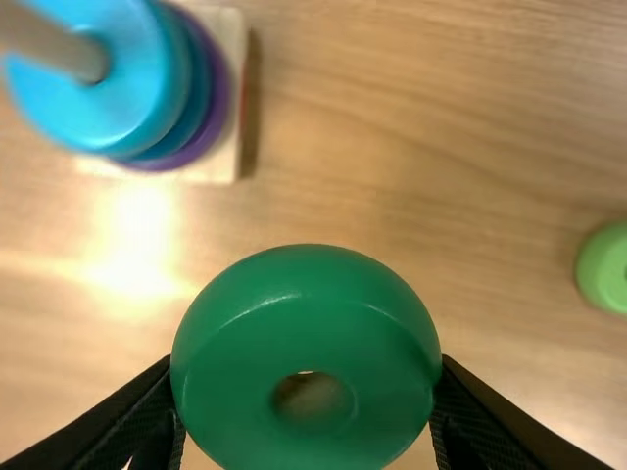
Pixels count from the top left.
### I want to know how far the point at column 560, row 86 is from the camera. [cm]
around 20.5 centimeters

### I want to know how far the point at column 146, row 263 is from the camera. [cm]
around 22.5 centimeters

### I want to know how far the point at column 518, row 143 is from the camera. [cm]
around 21.1 centimeters

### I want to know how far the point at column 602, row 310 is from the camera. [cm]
around 23.2 centimeters

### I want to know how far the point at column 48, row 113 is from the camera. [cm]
around 13.0 centimeters

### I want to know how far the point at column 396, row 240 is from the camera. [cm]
around 22.3 centimeters

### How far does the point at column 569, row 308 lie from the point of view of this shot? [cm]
around 23.2 centimeters

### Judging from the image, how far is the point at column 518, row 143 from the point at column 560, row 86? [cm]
around 3.6 centimeters

